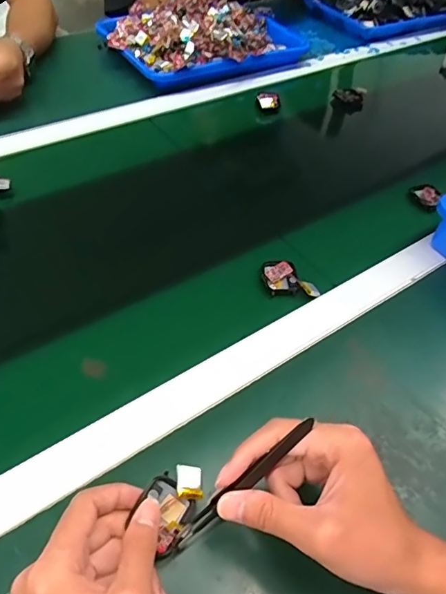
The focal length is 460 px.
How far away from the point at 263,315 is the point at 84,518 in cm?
25.8

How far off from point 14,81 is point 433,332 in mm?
633

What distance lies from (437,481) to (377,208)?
0.383m

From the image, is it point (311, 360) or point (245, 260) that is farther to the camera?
point (245, 260)

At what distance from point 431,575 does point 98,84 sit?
778mm

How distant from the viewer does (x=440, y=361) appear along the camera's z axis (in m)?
0.458

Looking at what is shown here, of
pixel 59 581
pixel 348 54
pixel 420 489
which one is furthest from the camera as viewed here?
pixel 348 54

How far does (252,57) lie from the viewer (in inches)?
30.59

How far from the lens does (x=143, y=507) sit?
301 millimetres

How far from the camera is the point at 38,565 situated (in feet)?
0.809

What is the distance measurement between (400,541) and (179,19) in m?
0.837

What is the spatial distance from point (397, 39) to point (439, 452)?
2.905 ft

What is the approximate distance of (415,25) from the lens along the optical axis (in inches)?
37.57

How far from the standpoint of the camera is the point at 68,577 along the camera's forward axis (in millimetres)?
245

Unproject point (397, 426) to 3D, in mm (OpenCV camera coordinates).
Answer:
(151, 112, 403)

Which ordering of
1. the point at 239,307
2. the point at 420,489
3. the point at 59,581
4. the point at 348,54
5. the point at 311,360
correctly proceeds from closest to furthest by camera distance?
the point at 59,581, the point at 420,489, the point at 311,360, the point at 239,307, the point at 348,54

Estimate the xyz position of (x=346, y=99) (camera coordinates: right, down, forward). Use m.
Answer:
(0.206, -0.330, 0.780)

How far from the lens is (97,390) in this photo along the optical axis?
15.76 inches

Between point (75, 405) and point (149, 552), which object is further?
point (75, 405)

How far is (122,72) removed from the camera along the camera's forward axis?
78.2cm

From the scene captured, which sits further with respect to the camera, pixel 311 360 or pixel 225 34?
pixel 225 34

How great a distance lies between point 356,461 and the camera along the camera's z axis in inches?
11.05

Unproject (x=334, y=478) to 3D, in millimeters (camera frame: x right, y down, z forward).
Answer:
(67, 109, 278)
